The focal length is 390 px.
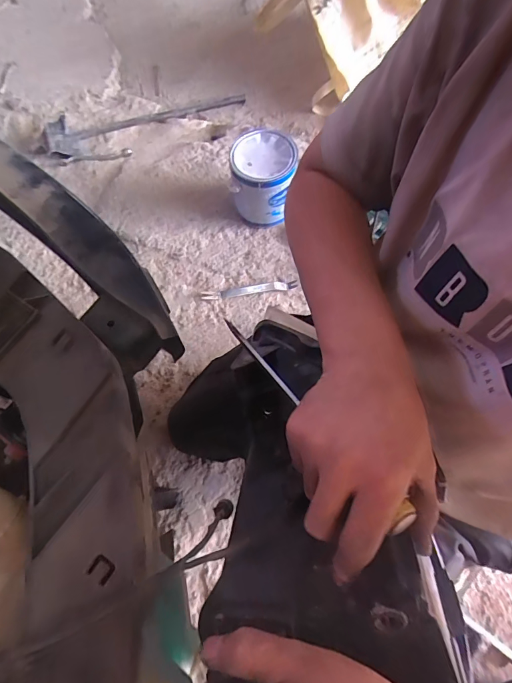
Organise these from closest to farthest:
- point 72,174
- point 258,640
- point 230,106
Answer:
point 258,640
point 72,174
point 230,106

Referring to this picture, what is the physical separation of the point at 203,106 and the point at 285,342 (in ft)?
3.532

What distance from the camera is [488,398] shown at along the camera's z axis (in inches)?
10.49

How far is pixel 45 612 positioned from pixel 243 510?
0.148m

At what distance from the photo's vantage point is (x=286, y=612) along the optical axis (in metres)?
0.242

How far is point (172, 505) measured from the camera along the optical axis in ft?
2.537

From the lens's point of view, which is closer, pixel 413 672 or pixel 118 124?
pixel 413 672

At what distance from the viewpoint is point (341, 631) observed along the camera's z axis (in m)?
0.237

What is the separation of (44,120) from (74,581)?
1.248m

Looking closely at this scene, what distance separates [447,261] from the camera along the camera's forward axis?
267mm

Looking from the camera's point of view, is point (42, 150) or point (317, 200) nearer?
point (317, 200)

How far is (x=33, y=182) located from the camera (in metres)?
0.490

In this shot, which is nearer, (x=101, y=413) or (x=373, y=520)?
(x=373, y=520)

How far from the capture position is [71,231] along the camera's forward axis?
46.0 cm

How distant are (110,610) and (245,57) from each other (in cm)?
135.8

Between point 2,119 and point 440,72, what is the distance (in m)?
1.303

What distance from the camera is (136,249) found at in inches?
39.01

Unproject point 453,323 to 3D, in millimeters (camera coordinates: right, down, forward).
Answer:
(142, -13, 283)

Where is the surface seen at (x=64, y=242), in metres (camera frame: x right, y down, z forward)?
(-0.221, -0.113, 0.452)

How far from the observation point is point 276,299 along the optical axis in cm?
93.8

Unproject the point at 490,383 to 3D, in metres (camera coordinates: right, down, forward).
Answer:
(0.163, 0.030, 0.271)

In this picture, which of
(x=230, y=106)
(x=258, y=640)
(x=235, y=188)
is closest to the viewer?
(x=258, y=640)

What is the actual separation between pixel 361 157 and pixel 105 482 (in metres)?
0.327
